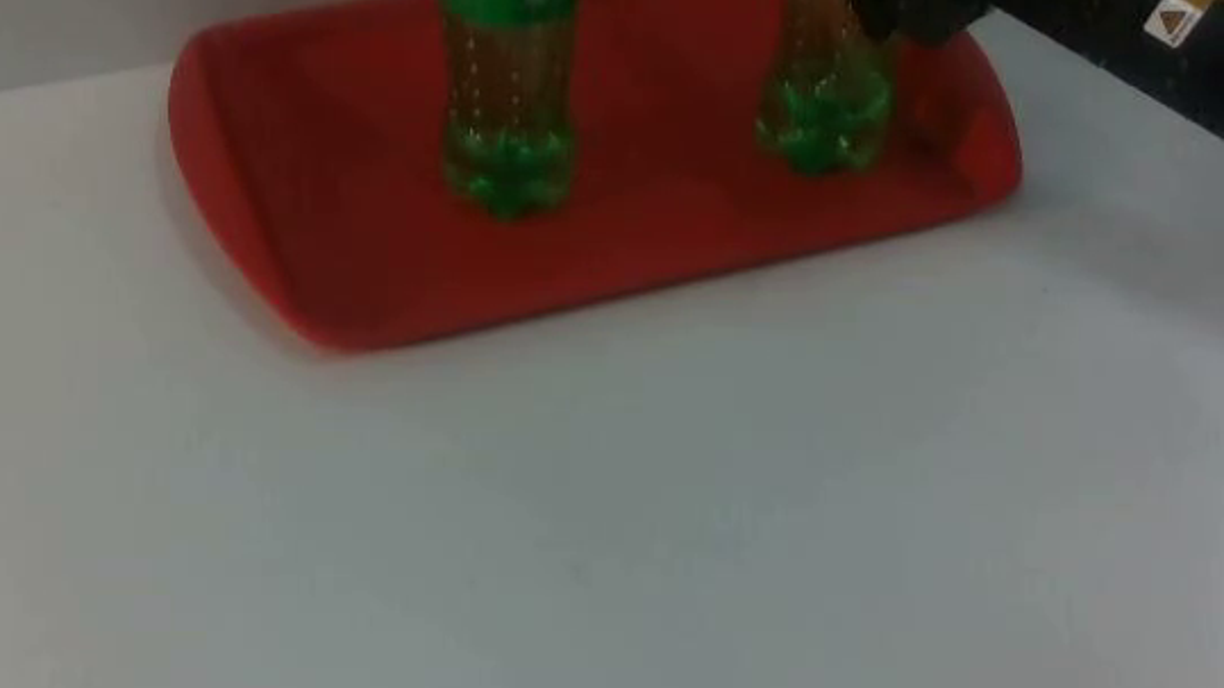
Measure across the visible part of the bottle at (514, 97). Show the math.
Actual size ≈ 5.2 cm
Opposite edges: (448, 97), (568, 97)
Size in pixels = 568 − 448 = 120 px
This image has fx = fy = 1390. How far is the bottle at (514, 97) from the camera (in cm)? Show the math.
Depth = focal length × actual size ÷ size in pixels = 1390 × 5.2 ÷ 120 = 60.2 cm
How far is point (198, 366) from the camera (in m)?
0.58
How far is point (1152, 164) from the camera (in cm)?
67.7
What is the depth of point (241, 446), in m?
0.55
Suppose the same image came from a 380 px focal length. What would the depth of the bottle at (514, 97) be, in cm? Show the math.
Depth = focal length × actual size ÷ size in pixels = 380 × 5.2 ÷ 120 = 16.5 cm
